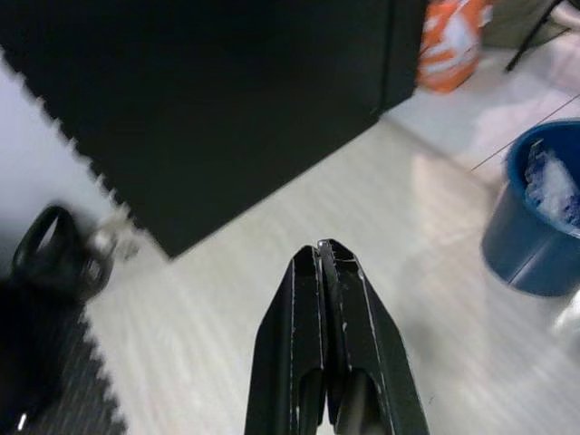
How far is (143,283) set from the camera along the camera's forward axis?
96.5cm

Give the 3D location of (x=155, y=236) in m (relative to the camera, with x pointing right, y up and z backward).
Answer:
(-0.336, -0.047, -0.891)

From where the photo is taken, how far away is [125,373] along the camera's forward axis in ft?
2.78

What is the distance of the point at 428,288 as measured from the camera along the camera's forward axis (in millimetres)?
864

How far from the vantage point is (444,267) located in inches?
34.85

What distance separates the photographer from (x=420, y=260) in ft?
2.96

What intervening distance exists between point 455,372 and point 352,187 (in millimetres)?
526

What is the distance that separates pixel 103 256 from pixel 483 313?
0.97 meters

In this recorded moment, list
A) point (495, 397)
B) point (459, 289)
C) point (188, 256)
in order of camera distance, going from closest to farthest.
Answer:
point (495, 397) → point (459, 289) → point (188, 256)

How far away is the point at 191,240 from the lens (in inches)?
38.53

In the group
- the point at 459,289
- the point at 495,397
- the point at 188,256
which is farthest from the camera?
the point at 188,256

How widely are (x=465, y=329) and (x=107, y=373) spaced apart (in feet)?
2.69

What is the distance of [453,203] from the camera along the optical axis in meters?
0.98

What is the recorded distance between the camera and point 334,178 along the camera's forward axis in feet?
3.55

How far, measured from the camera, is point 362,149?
113.7cm

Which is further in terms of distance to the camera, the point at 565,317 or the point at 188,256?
the point at 188,256

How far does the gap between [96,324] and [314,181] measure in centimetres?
68.9

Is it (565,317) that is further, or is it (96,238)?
(96,238)

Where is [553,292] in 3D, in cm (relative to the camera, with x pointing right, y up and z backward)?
(54.2, -15.7, -77.7)

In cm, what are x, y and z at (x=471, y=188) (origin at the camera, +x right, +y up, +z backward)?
(47.9, 7.8, -100.4)

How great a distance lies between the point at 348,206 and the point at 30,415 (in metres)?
0.90

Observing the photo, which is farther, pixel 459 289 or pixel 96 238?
pixel 96 238

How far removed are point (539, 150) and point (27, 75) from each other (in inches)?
36.30
